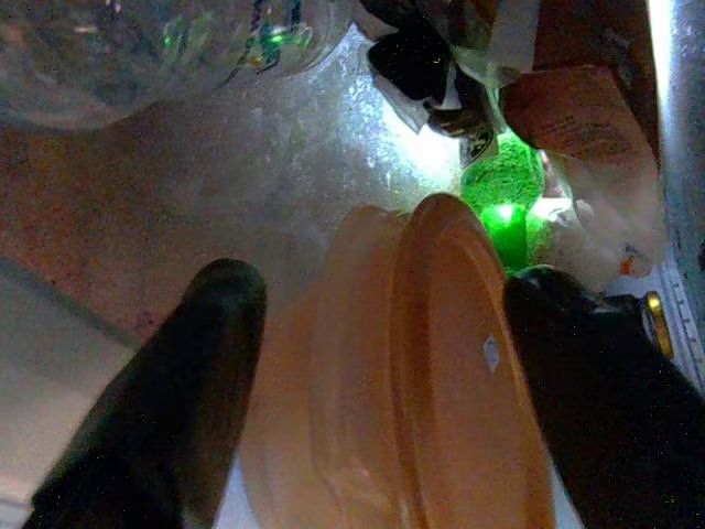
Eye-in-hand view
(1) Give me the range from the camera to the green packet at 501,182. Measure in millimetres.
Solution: 377 mm
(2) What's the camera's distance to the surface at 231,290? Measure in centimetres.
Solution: 8.4 cm
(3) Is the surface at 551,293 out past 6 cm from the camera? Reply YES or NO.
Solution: YES
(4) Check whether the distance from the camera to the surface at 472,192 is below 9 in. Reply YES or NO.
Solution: NO
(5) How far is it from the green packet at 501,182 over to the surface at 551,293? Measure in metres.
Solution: 0.314 m
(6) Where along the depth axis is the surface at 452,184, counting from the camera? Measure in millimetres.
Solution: 376 mm
